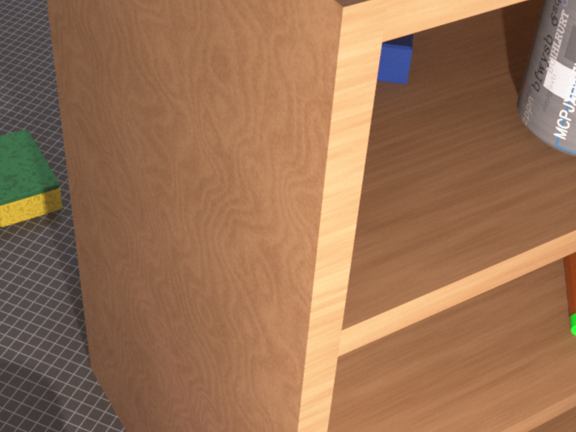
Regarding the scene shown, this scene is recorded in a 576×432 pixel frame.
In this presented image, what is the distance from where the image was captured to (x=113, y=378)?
682 millimetres

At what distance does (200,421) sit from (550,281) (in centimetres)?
23.3

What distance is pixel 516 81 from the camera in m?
0.511

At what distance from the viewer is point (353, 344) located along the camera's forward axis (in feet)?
1.281

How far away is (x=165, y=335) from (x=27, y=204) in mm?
350

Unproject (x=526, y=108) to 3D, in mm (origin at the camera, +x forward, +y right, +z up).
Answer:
(470, 113, 51)

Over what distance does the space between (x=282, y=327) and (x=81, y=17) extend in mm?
199

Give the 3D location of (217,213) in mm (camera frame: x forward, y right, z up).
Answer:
(410, -29, 1)

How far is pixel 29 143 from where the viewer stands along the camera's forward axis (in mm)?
883

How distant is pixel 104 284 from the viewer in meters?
0.622

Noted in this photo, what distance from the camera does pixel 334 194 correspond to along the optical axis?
325mm

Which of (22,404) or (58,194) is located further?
(58,194)

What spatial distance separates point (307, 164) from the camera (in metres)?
0.325

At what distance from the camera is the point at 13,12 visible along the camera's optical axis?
1.096 meters

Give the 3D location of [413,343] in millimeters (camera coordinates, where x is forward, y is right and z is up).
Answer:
(567, 71, -72)

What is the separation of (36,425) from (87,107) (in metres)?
0.277

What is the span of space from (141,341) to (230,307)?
168mm

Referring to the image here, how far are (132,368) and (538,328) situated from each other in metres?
0.250

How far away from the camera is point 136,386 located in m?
0.632
